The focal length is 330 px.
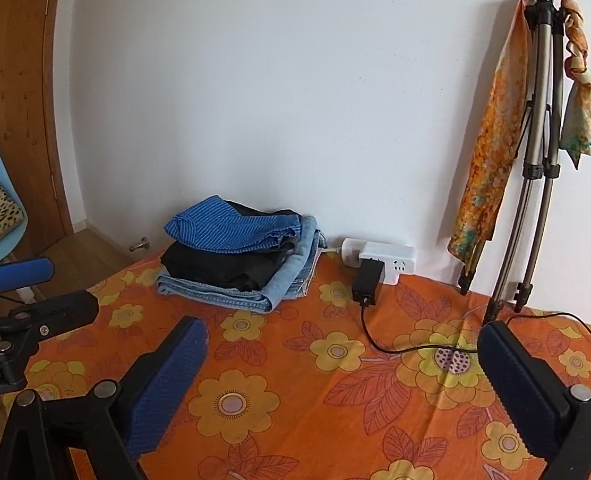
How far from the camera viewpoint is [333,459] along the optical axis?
0.275 m

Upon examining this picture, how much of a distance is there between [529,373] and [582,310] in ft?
1.817

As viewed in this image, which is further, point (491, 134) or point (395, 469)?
point (491, 134)

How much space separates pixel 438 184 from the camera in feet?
1.592

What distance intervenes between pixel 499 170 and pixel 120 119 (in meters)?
1.102

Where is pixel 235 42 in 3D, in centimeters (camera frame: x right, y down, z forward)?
(-13.9, -40.9, 59.0)

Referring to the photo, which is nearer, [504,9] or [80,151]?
[504,9]

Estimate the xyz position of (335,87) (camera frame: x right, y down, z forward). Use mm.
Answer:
(64, -262, 516)

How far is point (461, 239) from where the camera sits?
461 mm

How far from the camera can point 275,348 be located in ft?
1.391

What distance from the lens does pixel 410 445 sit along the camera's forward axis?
280 mm

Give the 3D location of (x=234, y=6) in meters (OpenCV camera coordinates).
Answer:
(-0.147, -0.486, 0.554)

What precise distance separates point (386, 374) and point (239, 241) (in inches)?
12.05

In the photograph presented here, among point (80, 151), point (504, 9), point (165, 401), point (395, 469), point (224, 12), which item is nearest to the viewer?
point (165, 401)

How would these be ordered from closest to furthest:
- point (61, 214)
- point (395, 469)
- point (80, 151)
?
point (395, 469), point (80, 151), point (61, 214)

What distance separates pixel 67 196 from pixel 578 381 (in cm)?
205.0

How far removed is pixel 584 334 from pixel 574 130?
0.351 m

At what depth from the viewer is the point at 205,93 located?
0.688 m

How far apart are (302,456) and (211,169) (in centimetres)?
65.8

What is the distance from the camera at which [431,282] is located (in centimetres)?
54.6

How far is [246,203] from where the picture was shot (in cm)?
74.1

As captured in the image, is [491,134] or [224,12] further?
[224,12]

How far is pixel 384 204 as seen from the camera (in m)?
0.554
